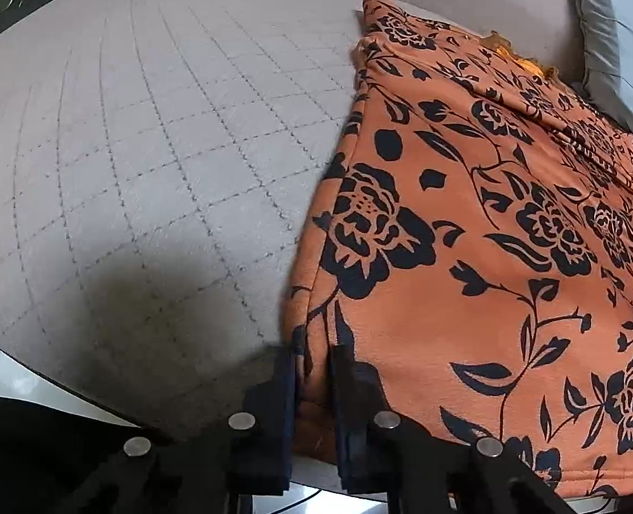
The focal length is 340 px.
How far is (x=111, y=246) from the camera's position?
0.13m

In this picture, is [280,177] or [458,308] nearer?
[458,308]

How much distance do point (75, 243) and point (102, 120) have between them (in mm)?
95

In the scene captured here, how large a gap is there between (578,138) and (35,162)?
493 millimetres

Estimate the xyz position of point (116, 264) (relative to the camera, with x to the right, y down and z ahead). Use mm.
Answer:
(-85, 3, 127)

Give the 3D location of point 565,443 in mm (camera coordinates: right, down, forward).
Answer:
(122, 89, 112)

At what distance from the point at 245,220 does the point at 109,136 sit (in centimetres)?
10.8

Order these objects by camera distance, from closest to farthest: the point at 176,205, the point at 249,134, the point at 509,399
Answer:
the point at 509,399, the point at 176,205, the point at 249,134

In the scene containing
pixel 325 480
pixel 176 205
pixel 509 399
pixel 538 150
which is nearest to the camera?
pixel 325 480

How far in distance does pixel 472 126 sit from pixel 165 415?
0.819ft

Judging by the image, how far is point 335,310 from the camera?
0.403ft

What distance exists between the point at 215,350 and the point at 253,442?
0.06 m

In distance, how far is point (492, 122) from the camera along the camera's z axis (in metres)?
0.22

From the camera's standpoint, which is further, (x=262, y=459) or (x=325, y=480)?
(x=325, y=480)

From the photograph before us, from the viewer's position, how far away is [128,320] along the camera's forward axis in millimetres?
117

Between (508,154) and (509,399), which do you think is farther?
(508,154)

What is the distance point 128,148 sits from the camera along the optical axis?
0.529 ft

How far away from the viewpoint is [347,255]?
136 mm

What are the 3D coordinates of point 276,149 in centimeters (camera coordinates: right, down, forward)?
(-2.2, -5.9, 17.8)

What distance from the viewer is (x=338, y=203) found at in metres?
0.15

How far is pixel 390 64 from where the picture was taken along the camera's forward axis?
0.765 feet

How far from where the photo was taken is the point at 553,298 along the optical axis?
149 mm

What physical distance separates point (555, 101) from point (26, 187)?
54.4cm
